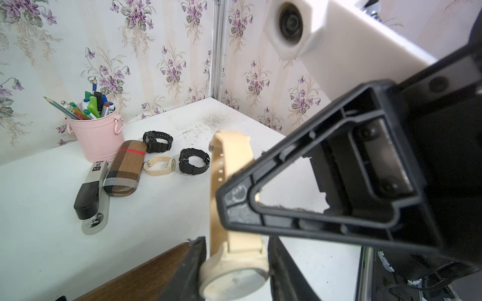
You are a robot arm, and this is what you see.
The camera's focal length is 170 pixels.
Nudging the beige watch @ 166,170 so it sits nearer the image's vertical centre line means moving it which way, left or right?
right
Someone ordered these by distance from the lens, farthest first: the beige wristwatch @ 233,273, then the beige watch @ 166,170. Is that correct or wrong?
wrong
If you cut the photo in half but wanted to keep the beige watch @ 166,170, which half would you throw away, right or left?
right
